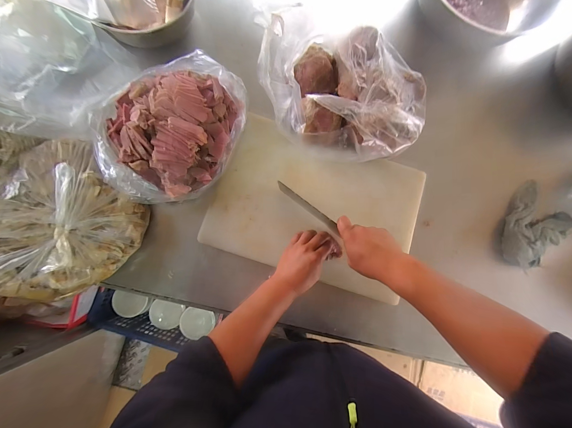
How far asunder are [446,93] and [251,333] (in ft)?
3.369

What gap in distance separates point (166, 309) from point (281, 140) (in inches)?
35.97

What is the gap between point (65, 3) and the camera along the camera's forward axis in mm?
454

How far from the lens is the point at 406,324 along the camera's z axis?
53.6 cm

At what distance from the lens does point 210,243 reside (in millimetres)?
528

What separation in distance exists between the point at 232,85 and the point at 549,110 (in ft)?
2.917

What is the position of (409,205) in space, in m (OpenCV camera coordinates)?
(0.280, -0.019, 0.561)

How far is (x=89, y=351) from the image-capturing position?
3.106ft

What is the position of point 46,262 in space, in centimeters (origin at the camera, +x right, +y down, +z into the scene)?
(-40.7, 8.3, 42.1)

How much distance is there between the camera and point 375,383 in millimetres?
327

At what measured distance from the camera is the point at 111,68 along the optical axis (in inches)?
22.31

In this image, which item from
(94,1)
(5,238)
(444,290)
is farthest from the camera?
(94,1)

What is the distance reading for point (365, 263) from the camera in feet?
1.302

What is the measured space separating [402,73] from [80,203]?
686 millimetres

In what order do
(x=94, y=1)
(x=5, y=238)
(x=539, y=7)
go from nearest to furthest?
1. (x=5, y=238)
2. (x=94, y=1)
3. (x=539, y=7)

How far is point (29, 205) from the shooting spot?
1.350 ft

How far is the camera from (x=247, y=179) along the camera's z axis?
542 mm

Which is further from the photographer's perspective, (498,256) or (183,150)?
(498,256)

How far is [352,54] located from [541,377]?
54.7cm

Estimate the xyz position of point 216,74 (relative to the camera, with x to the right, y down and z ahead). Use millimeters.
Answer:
(-141, -282, 499)

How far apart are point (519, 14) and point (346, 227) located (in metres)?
0.822

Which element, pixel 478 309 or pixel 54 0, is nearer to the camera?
pixel 478 309
